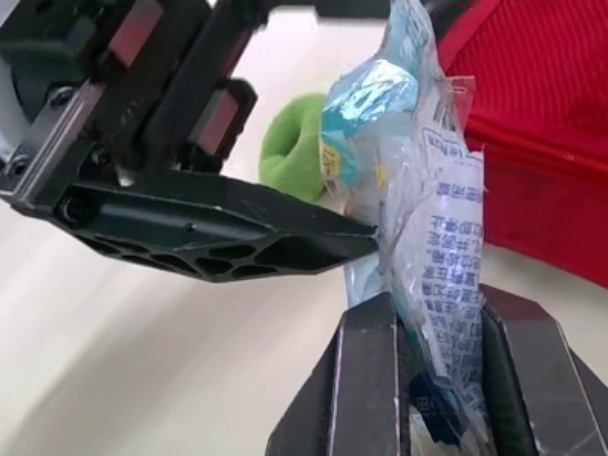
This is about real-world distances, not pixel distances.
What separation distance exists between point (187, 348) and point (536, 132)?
0.198 metres

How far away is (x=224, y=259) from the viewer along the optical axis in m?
0.135

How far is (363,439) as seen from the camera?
60 millimetres

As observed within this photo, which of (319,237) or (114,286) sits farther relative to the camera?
(114,286)

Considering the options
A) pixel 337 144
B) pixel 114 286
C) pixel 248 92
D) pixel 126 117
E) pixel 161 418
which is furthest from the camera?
pixel 114 286

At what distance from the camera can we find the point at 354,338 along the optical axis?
7.4 centimetres

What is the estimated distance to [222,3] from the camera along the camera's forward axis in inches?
6.73

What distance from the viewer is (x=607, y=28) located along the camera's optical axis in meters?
0.243

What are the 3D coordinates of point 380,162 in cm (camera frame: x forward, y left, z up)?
(9.0, -1.2, 1.0)

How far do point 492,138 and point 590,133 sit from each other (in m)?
0.040

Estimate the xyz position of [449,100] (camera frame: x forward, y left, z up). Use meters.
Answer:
(0.090, -0.022, 0.019)

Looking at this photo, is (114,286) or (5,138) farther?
(114,286)

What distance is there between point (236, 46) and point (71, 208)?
0.224 ft

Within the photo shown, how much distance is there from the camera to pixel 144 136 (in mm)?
160

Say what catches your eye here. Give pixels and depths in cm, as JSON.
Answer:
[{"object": "packet", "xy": [428, 199], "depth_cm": 7.7}]

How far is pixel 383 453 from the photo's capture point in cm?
5.8

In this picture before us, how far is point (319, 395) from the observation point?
0.067 metres
